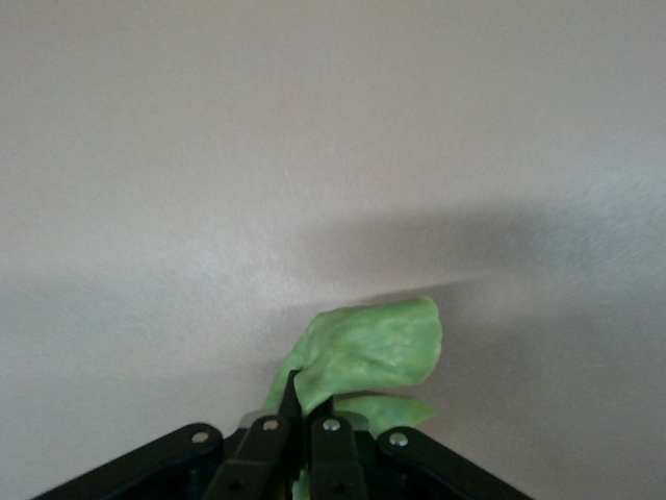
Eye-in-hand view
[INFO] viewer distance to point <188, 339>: 19.6 centimeters.
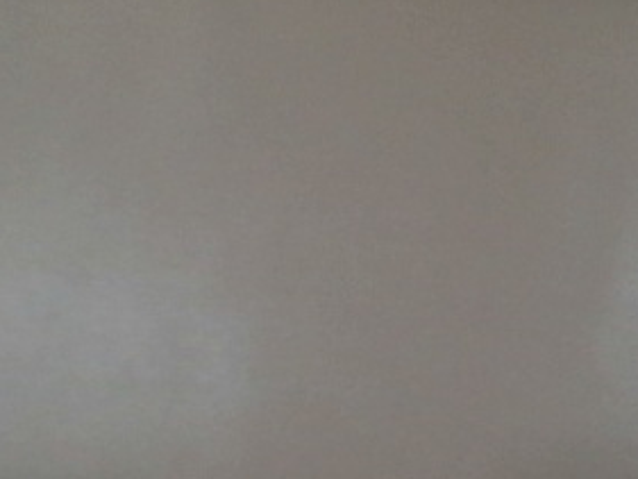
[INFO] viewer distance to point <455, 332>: 47.7 centimeters.
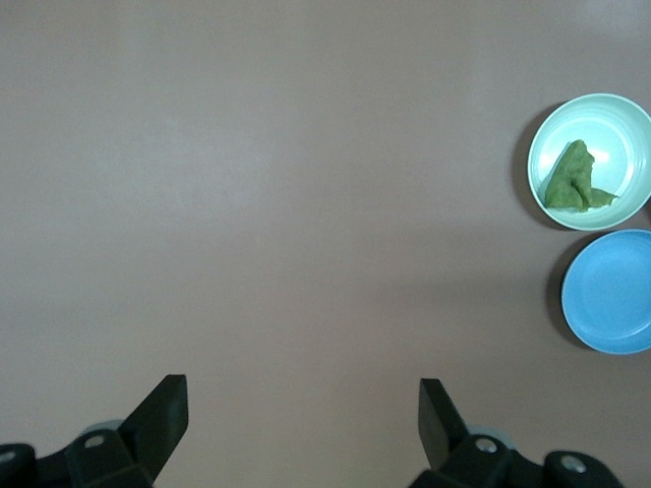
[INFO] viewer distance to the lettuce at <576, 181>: 58.3 centimeters.
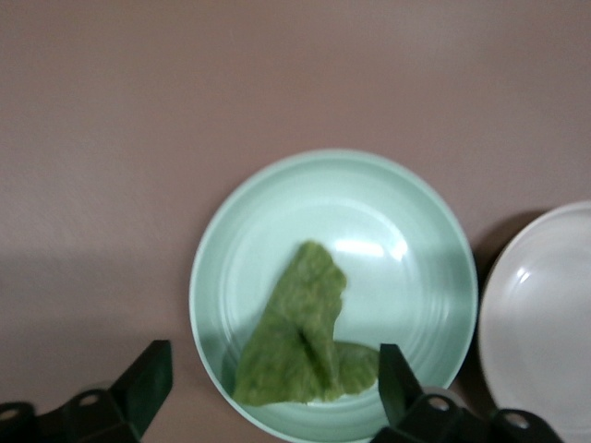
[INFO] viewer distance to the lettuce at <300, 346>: 23.6 centimeters.
